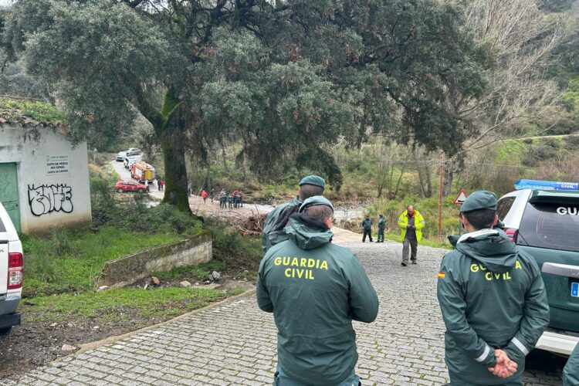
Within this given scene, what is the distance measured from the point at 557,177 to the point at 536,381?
35.4 metres

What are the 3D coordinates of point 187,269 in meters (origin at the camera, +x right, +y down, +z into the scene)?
(-2.41, 1.81, 10.79)

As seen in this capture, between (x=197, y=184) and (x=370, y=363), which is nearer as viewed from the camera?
(x=370, y=363)

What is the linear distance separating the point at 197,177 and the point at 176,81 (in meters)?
33.5

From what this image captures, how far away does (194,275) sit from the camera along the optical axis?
415 inches

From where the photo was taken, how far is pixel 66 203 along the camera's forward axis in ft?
35.7

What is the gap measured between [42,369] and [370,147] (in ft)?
156

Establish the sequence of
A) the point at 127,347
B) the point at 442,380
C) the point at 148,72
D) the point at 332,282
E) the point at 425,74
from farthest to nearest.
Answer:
1. the point at 425,74
2. the point at 148,72
3. the point at 127,347
4. the point at 442,380
5. the point at 332,282

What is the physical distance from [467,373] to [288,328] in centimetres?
117

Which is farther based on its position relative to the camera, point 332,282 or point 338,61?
point 338,61

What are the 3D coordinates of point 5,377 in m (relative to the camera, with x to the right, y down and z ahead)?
(-2.75, 1.80, 4.44)

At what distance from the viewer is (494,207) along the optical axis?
3053mm

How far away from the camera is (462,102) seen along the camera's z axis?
25.7 meters

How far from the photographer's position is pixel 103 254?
9391 millimetres

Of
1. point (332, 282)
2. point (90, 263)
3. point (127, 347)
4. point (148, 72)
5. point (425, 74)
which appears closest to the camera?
point (332, 282)

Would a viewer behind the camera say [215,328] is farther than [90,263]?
No

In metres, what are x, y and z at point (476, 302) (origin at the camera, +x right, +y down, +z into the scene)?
(1.18, 0.69, 2.89)

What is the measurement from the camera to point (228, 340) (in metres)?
5.56

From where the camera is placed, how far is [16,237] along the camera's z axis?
493 centimetres

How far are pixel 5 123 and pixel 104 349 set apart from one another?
6603 millimetres

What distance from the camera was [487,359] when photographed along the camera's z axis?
2764 mm

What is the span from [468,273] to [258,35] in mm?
11214

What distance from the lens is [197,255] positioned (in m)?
11.5
